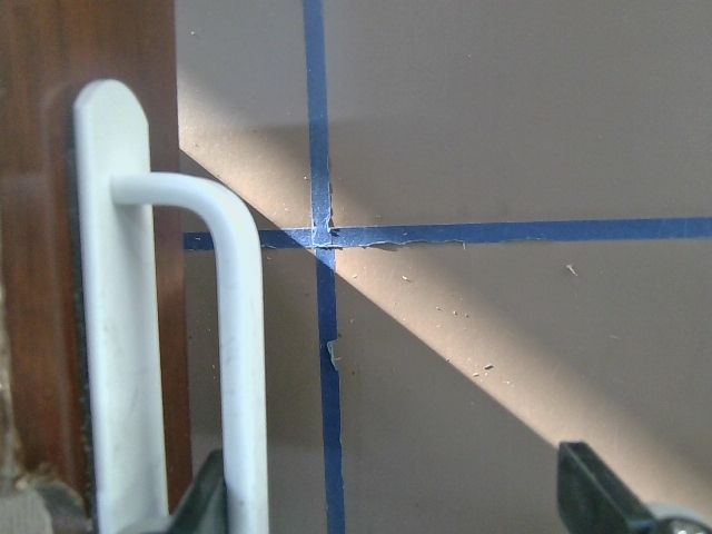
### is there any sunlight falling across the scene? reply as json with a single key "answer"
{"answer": "yes"}

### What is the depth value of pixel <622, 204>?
243mm.

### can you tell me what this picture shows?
a white handle on a dark reddish-brown wooden edge, next to a greyish-brown surface with crossed blue lines, small bits of debris and a diagonal band of sunlight.

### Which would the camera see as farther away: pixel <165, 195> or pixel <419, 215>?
Pixel <419, 215>.

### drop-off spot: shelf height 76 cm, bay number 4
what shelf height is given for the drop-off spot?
76 cm

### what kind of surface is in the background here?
plain greyish-brown floor

